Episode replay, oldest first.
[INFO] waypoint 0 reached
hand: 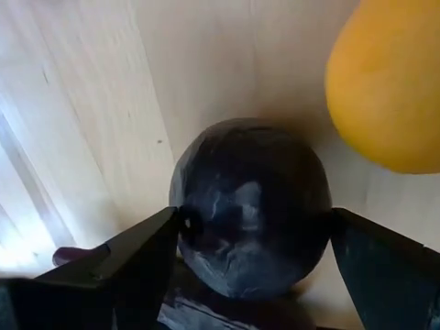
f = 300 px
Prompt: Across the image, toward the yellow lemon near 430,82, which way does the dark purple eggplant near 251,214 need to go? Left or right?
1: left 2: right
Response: 2

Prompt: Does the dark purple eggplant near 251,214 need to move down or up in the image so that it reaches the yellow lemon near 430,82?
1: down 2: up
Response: 2

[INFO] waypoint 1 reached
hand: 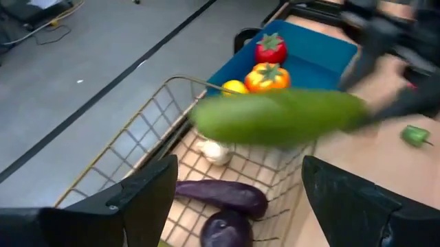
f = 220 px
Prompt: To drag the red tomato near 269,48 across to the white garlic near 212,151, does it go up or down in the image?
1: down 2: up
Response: 1

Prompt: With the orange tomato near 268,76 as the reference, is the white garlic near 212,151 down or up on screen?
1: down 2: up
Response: 1

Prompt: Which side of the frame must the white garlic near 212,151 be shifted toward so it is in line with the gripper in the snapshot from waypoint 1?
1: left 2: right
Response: 2

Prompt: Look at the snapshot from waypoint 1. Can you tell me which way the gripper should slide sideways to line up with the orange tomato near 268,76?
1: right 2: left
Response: 1

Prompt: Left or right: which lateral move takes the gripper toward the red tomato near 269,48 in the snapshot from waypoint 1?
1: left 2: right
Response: 2

